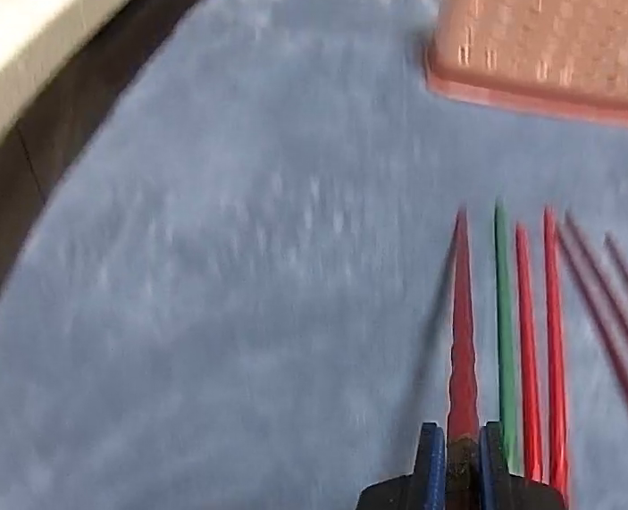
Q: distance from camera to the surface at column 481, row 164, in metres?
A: Roughly 0.331 m from the viewpoint.
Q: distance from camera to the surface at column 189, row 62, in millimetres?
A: It's roughly 400 mm from the lens.
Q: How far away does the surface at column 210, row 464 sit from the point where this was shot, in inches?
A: It's roughly 8.6 in from the lens.
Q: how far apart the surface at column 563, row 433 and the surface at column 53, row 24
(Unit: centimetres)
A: Estimated: 40.7 cm.
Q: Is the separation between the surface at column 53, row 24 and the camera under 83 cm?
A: yes
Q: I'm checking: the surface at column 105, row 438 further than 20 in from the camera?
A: no
